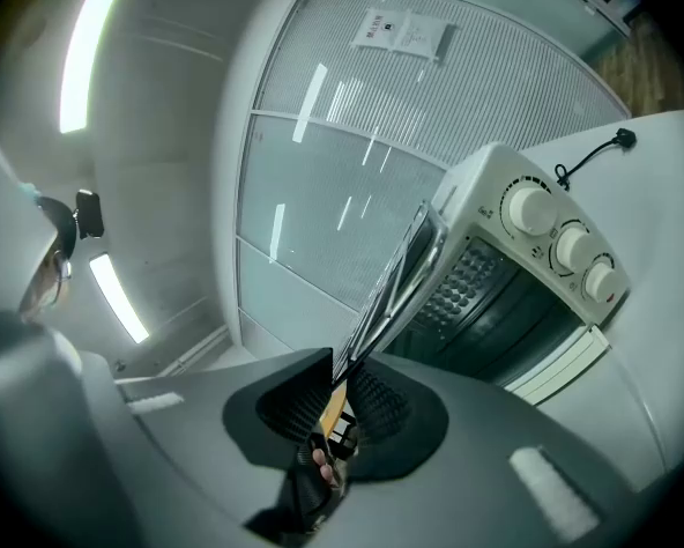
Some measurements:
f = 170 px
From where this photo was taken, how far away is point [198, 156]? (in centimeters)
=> about 124.3 centimeters
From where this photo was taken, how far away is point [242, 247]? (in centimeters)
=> about 155.1 centimeters
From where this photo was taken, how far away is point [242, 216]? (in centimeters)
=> about 137.0 centimeters
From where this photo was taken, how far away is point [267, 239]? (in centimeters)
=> about 135.5 centimeters
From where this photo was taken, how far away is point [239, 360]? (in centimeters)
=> about 263.3 centimeters
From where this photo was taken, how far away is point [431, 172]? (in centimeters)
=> about 70.4 centimeters
